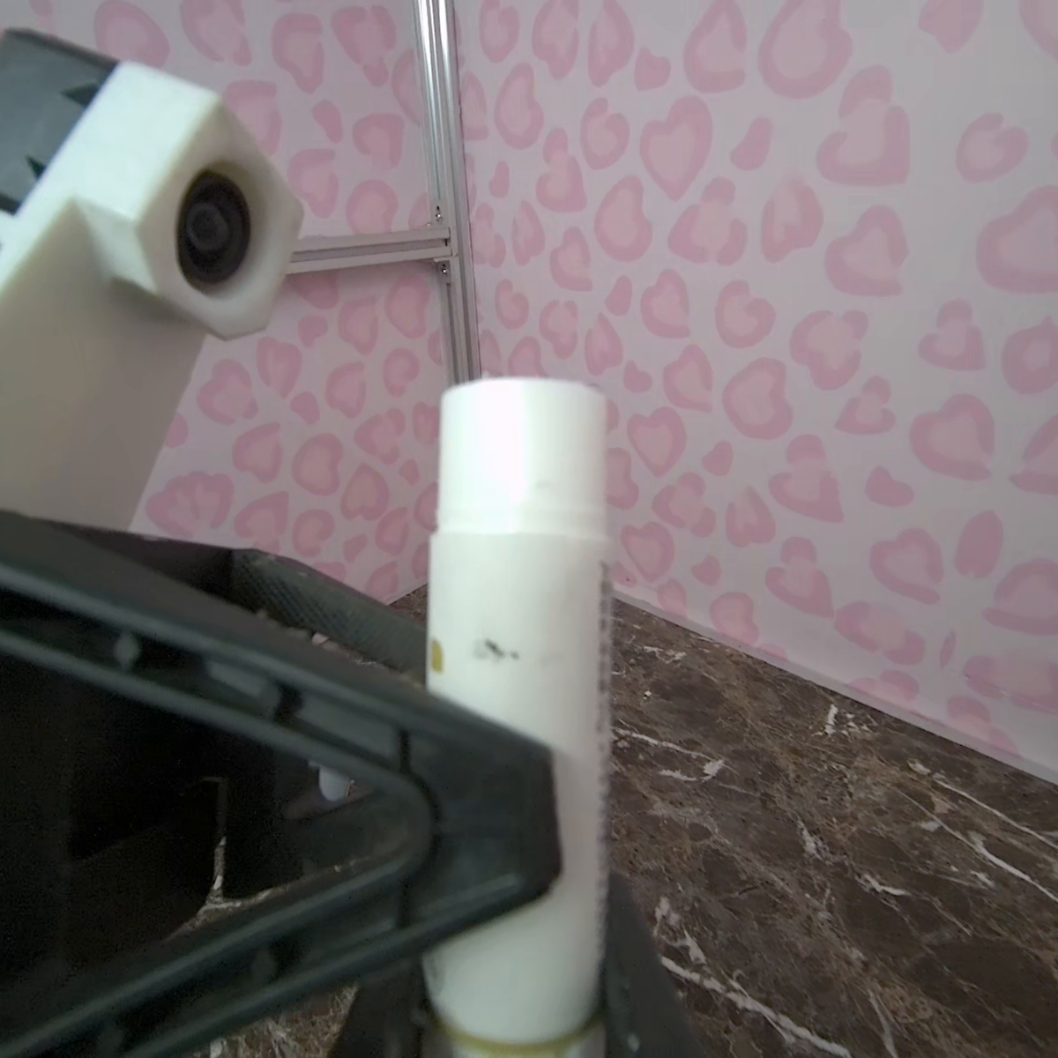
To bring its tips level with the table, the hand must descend 312 mm.
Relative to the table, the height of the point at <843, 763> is 0 mm.
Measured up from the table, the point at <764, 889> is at 0 mm.
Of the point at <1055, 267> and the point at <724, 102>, the point at <1055, 267> is lower.
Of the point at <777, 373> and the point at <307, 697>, the point at <307, 697> is higher.
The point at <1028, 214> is 381 mm above the table.
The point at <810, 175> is 417 mm above the table.
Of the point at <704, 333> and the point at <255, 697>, the point at <255, 697> is higher.
